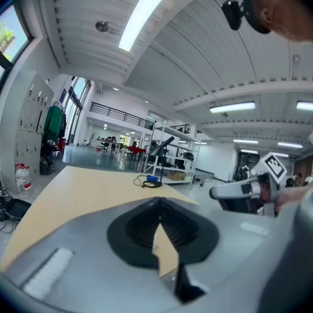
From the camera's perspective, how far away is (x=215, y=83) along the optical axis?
1454 millimetres

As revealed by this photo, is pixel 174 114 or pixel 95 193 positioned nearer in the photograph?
pixel 95 193

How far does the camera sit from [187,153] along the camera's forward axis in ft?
10.775

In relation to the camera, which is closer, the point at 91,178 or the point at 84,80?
the point at 91,178

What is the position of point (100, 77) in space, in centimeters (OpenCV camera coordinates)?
(-146.4, -197.5, 165.5)

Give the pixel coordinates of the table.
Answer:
(77, 190)

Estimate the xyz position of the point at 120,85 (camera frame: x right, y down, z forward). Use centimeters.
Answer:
(-96.5, -187.5, 195.4)

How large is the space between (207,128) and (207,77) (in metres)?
3.120

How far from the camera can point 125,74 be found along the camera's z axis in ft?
5.082

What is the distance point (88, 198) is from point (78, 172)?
0.426m

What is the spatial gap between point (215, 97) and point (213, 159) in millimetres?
4702

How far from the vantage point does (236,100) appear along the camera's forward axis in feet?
5.355

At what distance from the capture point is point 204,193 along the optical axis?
9.098ft

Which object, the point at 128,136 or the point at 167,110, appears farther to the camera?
the point at 128,136

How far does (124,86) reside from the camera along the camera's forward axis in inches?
79.82

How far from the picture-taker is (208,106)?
243.0cm

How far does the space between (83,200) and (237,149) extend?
7.198 m

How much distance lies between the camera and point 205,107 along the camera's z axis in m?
2.575
